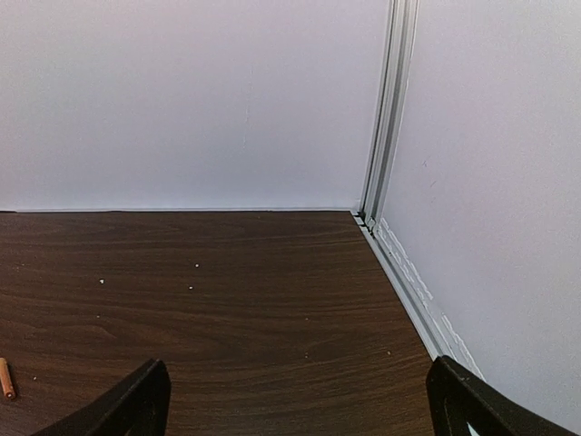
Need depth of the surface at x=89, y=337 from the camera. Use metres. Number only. 0.226
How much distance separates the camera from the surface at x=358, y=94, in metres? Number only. 0.428
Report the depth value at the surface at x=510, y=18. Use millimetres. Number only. 195
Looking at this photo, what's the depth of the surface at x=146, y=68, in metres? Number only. 0.364
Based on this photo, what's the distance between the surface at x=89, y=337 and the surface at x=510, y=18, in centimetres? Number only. 49.0
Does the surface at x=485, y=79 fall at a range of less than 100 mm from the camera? no
